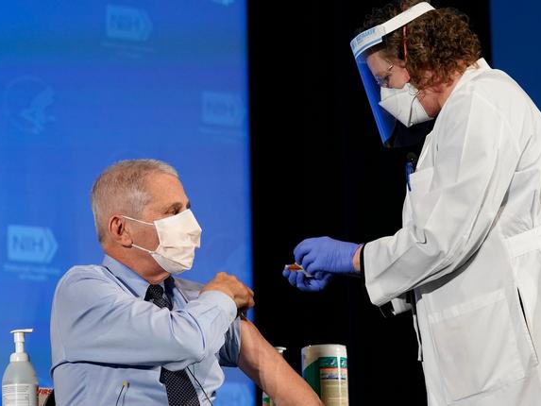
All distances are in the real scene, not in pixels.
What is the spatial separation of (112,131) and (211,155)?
1.72 feet

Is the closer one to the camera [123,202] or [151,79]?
[123,202]

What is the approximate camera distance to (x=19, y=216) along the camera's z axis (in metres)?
5.81

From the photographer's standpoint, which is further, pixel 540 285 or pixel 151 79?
pixel 151 79

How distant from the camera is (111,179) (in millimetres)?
4823

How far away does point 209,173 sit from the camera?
6.65m

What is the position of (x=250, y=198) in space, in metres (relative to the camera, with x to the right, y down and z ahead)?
(-0.07, -0.02, 6.83)

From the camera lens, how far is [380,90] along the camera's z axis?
495 cm

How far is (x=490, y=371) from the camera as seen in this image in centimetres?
413

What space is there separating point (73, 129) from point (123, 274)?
4.96 ft

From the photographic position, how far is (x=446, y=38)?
4.57 m

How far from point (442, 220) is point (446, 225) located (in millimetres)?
17

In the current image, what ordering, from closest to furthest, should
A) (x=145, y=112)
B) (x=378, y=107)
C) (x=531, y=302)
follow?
(x=531, y=302) → (x=378, y=107) → (x=145, y=112)

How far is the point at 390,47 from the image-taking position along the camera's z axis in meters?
4.73

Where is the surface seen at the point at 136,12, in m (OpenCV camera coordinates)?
(-0.46, -0.65, 6.52)

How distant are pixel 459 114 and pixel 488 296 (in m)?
0.41

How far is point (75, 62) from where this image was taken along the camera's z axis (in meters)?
6.23

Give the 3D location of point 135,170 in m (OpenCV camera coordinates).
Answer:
(-0.34, -0.08, 4.84)

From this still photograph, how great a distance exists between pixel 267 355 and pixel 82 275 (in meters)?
0.65

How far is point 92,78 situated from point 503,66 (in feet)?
6.99

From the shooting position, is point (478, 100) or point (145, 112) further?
point (145, 112)

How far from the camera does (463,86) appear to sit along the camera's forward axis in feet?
14.4

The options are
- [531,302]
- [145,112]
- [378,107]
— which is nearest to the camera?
[531,302]
